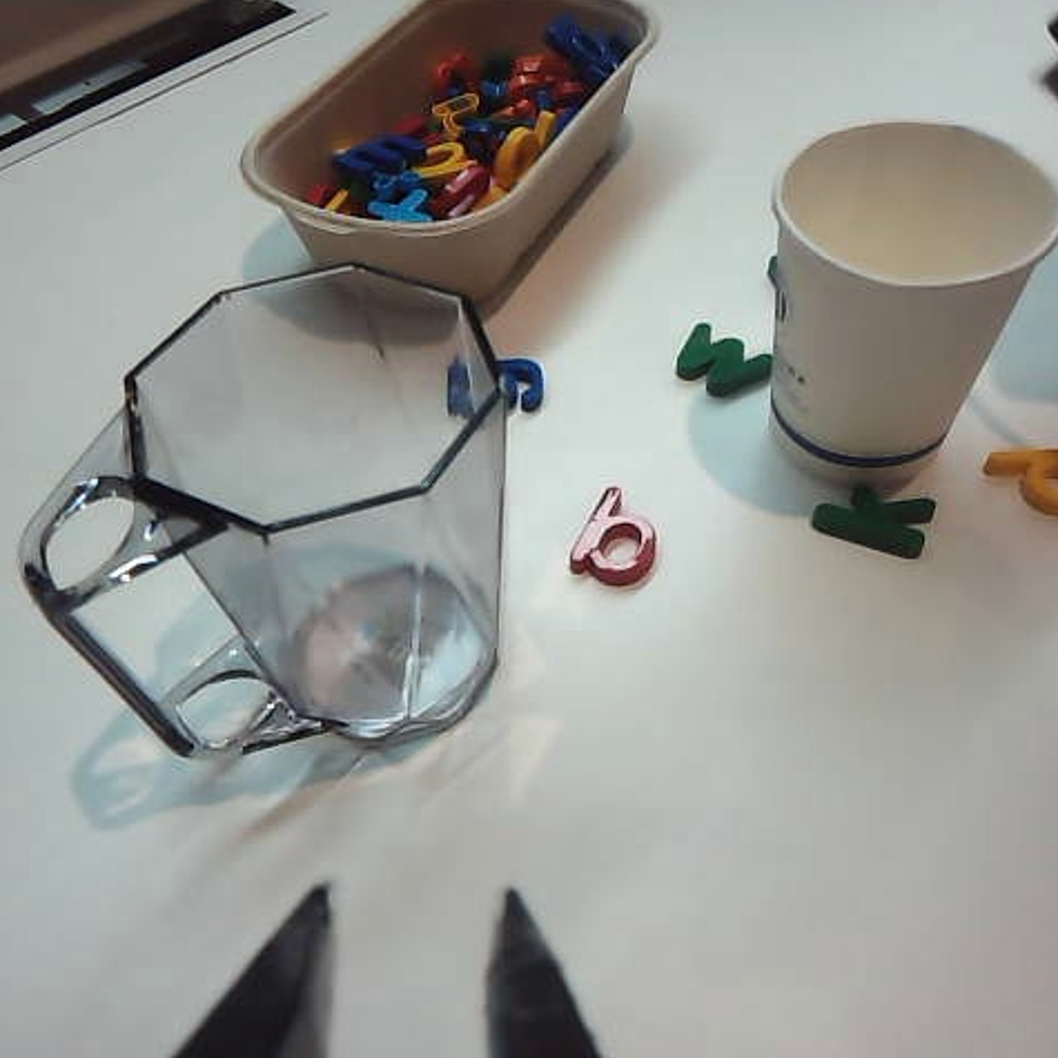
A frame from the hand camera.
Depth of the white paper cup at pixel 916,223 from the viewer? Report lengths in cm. Roughly 29.9 centimetres from the viewpoint.
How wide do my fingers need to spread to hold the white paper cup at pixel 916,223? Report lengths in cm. 6.4 centimetres
